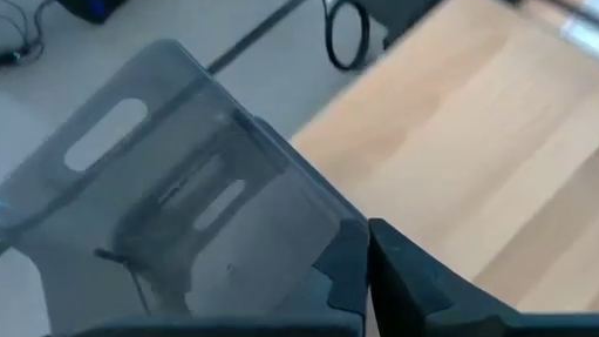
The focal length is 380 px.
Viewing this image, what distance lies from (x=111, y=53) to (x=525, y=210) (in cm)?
216.4

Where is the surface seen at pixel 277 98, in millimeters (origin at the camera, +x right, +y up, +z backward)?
(-92, 301, -1643)

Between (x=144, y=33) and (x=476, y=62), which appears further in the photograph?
(x=144, y=33)

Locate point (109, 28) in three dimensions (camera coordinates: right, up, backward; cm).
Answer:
(-100.6, 74.3, -209.9)

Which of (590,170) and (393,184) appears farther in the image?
(590,170)

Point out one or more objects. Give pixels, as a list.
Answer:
- basket [177, 188]

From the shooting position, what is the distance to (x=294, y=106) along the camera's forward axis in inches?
63.10

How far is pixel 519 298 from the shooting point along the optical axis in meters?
0.381

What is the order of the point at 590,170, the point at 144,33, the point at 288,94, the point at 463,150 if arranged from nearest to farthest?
the point at 463,150 → the point at 590,170 → the point at 288,94 → the point at 144,33

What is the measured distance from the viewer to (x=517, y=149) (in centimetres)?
30.1

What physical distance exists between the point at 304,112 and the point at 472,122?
127.7 cm

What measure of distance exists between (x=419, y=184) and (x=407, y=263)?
10.02 inches

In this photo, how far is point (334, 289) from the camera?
0.209 ft

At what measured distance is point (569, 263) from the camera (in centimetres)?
38.1

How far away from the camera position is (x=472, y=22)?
36.1cm

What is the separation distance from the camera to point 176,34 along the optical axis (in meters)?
1.951

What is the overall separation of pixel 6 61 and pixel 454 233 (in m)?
2.644

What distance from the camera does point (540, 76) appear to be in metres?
0.320
